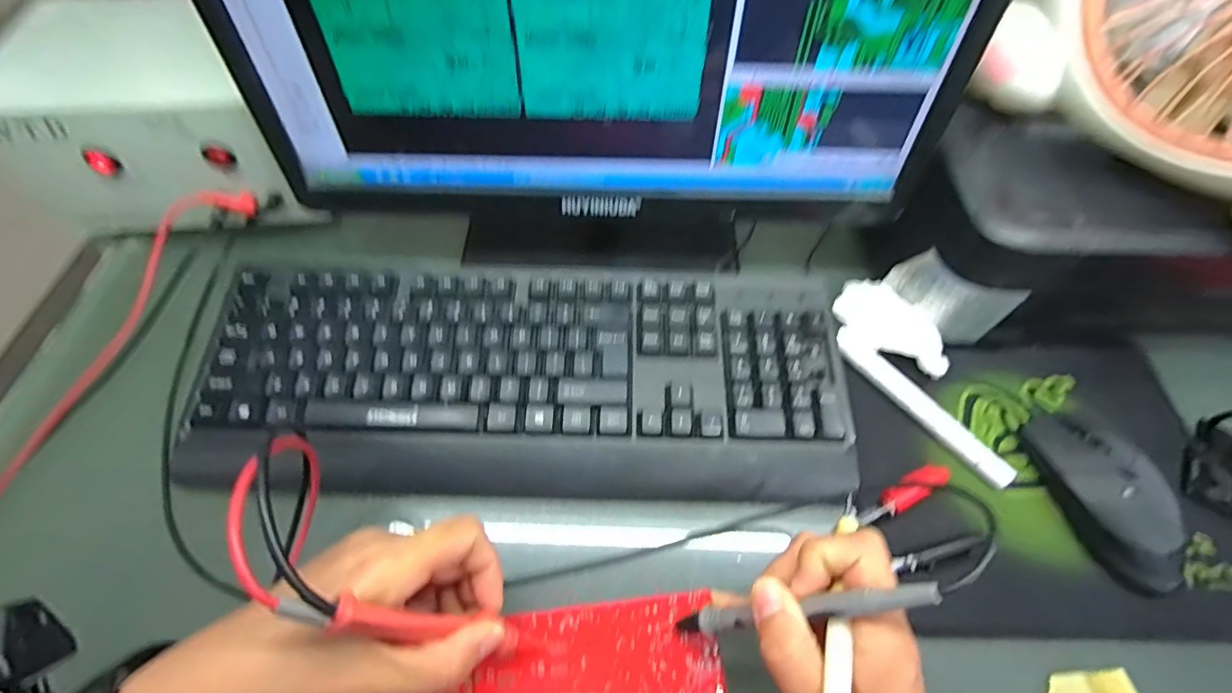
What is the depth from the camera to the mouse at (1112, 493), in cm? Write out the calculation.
Edges: (1055, 412), (1170, 593)
Actual size parallel to the image plane: about 13.6 cm
Apparent size = sqrt((1170 - 1055)^2 + (593 - 412)^2) = 214 px
Focal length: about 530 px
Distance from the camera = focal length * actual size / apparent size = 530 * 13.6 / 214 = 33.7 cm
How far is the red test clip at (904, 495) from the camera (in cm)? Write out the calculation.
Edges: (860, 523), (946, 466)
Actual size parallel to the image plane: about 6.5 cm
Apparent size = sqrt((946 - 860)^2 + (523 - 466)^2) = 103 px
Distance from the camera = focal length * actual size / apparent size = 530 * 6.5 / 103 = 33.4 cm
